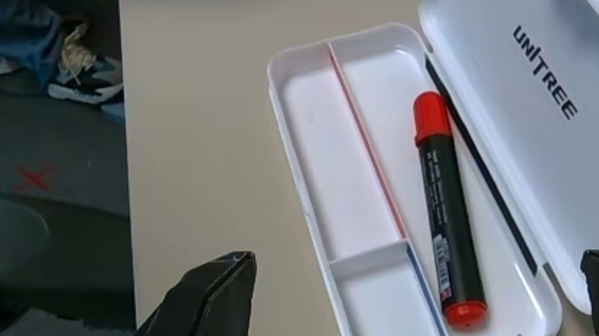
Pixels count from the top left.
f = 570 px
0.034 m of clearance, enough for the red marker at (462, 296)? Yes.
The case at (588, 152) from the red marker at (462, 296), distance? Around 0.073 m.
